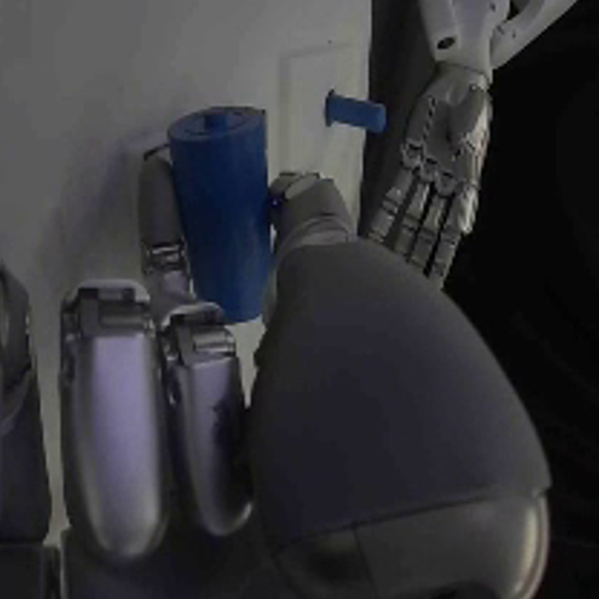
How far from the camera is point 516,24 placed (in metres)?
0.33

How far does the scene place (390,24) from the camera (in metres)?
0.38

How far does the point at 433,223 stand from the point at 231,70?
9.35 inches

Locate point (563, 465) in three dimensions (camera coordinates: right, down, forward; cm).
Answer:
(66.1, 34.1, 83.7)

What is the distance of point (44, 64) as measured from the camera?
9.8cm

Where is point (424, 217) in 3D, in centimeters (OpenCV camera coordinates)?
(12.0, -6.1, 36.1)

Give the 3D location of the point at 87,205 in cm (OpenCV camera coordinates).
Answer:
(-7.7, -2.7, 12.7)

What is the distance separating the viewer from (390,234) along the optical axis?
369 mm

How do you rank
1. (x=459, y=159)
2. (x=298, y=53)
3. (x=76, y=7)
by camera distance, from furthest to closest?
1. (x=459, y=159)
2. (x=298, y=53)
3. (x=76, y=7)

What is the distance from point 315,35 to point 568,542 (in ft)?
3.56

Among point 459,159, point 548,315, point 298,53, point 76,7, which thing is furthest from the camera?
point 548,315

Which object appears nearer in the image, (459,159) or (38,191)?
(38,191)

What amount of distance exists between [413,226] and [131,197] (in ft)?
0.92

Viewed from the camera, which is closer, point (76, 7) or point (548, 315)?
point (76, 7)

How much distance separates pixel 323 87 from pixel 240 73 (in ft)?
0.34

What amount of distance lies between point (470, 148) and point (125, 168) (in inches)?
12.06

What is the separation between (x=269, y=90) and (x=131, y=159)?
0.334 feet

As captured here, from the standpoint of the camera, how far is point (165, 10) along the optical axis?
0.442 feet

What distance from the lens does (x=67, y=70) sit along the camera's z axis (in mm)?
106

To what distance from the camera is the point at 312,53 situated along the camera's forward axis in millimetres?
244

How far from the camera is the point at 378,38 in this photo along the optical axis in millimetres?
353

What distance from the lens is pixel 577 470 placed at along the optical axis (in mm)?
821
